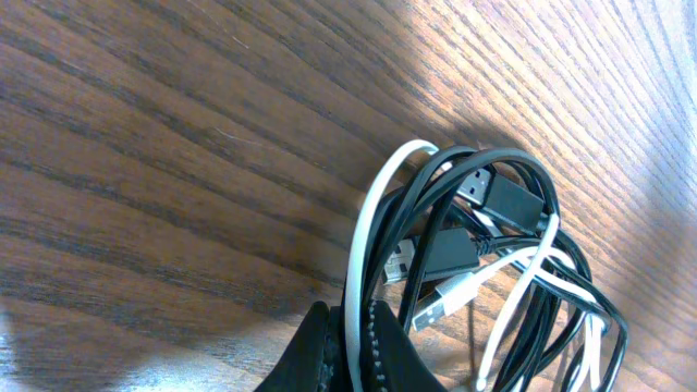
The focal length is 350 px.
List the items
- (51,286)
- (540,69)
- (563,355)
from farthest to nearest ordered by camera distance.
(563,355), (540,69), (51,286)

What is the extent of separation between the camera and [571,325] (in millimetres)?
170

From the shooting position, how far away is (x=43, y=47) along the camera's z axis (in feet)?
0.217

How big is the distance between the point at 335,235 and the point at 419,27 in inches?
2.71

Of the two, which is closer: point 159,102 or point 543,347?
point 159,102

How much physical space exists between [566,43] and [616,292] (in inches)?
6.01

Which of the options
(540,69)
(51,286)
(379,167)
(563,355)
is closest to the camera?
(51,286)

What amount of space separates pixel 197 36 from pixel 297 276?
2.57 inches

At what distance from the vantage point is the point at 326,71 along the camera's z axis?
0.096m

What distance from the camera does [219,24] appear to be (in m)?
0.081

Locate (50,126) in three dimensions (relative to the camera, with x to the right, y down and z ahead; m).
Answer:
(-0.059, -0.014, 0.069)

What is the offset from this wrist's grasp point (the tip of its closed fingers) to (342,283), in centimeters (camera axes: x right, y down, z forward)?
(-0.2, -0.7, 1.4)

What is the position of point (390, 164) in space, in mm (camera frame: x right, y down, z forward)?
(12, -9, 106)

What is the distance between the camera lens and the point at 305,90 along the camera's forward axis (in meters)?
0.093

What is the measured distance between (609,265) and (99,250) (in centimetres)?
23.7

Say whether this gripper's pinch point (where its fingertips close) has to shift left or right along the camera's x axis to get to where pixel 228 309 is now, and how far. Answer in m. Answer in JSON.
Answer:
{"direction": "left", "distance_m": 0.031}

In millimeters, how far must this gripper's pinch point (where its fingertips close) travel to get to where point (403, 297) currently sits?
24

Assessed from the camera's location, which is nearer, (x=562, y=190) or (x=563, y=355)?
(x=562, y=190)

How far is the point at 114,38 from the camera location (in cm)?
7.1

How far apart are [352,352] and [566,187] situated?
13.6cm

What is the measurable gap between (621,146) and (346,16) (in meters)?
0.171

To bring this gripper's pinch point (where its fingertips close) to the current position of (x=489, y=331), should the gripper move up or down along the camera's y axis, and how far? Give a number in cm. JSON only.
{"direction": "down", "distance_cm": 2.4}

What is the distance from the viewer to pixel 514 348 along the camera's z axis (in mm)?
155

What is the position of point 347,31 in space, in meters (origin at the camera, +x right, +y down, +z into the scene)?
(-0.001, -0.045, 0.097)

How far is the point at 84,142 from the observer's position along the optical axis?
71 millimetres

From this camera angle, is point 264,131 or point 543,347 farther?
point 543,347

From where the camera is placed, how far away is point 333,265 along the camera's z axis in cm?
10.6
